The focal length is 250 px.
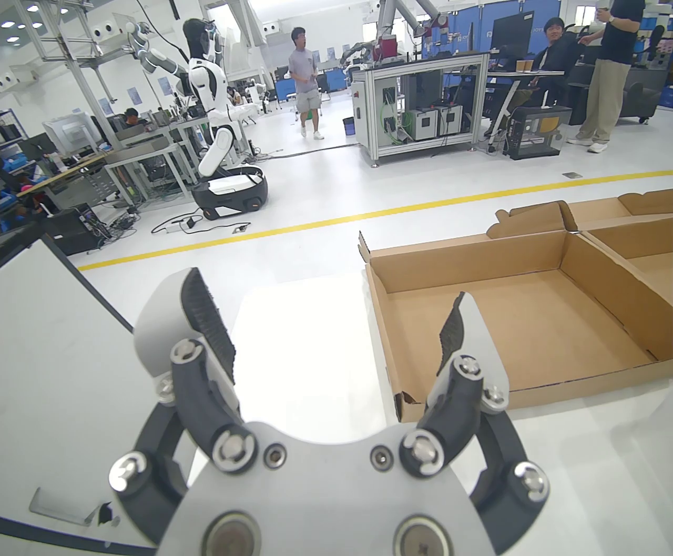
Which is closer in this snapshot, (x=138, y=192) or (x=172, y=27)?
(x=138, y=192)

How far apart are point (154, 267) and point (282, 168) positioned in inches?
86.05

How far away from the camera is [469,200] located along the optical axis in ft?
6.68

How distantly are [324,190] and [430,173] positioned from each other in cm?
110.6

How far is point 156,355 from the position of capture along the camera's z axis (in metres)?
0.08

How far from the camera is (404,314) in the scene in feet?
1.26

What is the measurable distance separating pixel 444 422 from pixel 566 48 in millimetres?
3923

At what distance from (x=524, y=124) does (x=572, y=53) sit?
0.96 m

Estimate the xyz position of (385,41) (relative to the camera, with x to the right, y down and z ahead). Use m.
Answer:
(0.568, -2.383, 2.367)

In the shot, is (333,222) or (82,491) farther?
(333,222)

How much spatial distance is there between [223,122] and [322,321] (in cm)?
235.5

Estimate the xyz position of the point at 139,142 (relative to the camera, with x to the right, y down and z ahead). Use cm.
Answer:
(-250.8, -184.2, 317.5)

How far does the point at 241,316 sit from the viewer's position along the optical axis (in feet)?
1.47

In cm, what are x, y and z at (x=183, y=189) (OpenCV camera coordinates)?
(-181.1, -115.0, 308.6)

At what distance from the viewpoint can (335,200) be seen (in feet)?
8.00

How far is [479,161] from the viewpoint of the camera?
8.392ft

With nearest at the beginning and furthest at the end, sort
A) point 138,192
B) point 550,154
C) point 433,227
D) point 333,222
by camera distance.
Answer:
1. point 433,227
2. point 333,222
3. point 550,154
4. point 138,192

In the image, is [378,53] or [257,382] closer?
[257,382]

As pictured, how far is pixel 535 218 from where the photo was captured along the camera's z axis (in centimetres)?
44.5

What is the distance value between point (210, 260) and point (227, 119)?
119.0cm

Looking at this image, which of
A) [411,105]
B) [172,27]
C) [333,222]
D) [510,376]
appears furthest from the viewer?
[172,27]

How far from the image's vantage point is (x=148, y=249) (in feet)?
7.79

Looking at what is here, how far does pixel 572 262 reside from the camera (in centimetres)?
36.8
